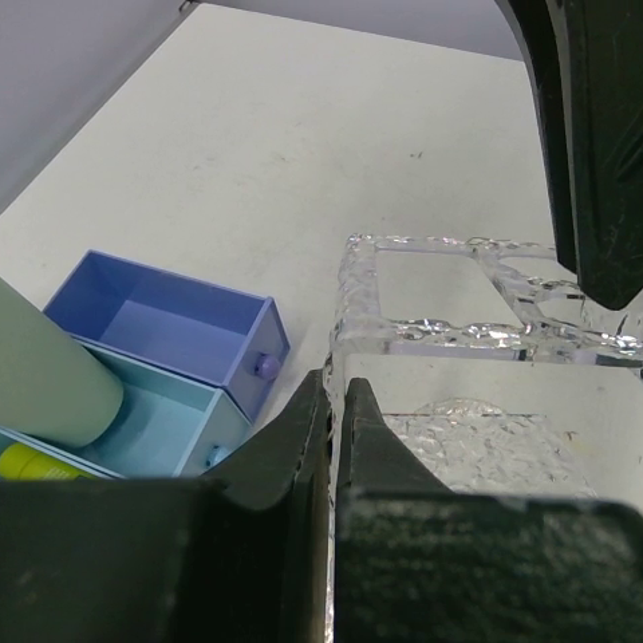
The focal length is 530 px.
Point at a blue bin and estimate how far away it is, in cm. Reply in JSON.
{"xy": [209, 334], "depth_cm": 45.0}
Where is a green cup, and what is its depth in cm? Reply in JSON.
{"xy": [7, 369], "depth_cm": 30.6}
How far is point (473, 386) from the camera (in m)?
0.415
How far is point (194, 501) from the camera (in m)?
0.035
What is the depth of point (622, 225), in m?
0.135
